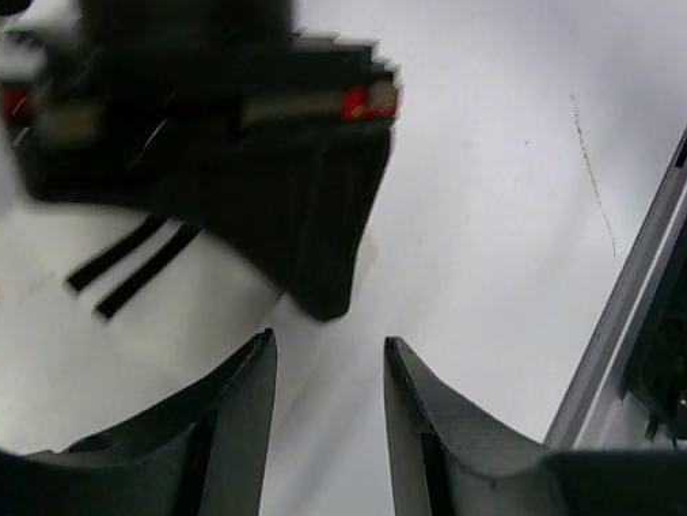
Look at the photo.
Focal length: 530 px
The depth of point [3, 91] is 11.7cm.
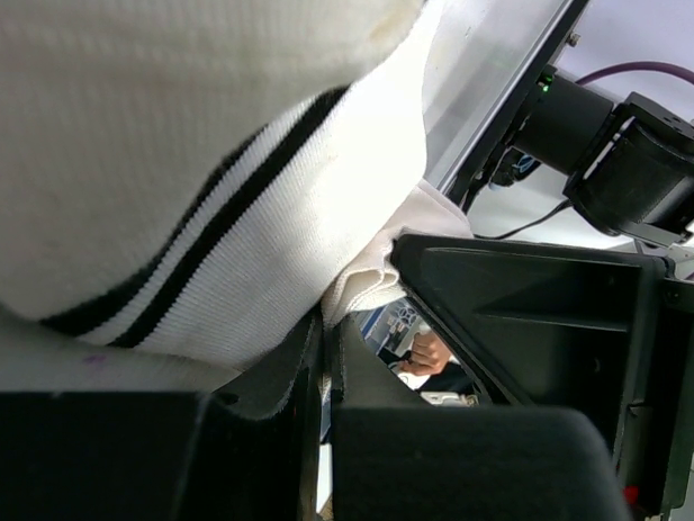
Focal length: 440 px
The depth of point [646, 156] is 29.6cm.
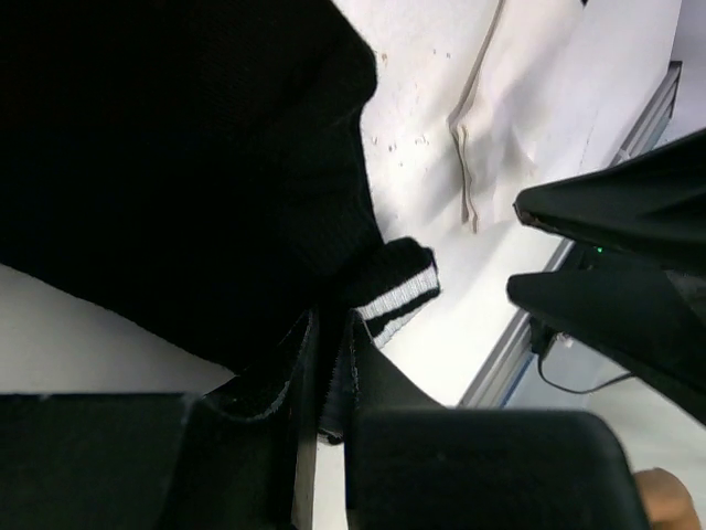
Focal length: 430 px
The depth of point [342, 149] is 13.7cm.
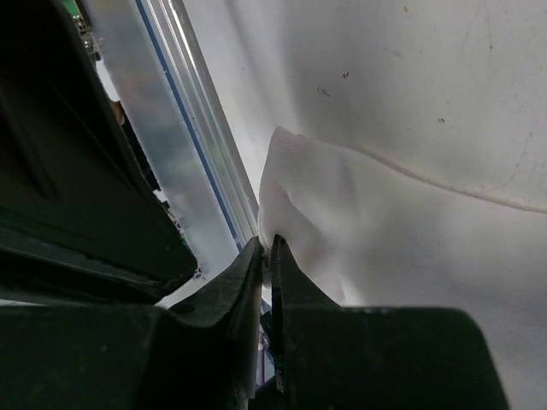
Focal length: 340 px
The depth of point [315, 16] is 10.7cm.
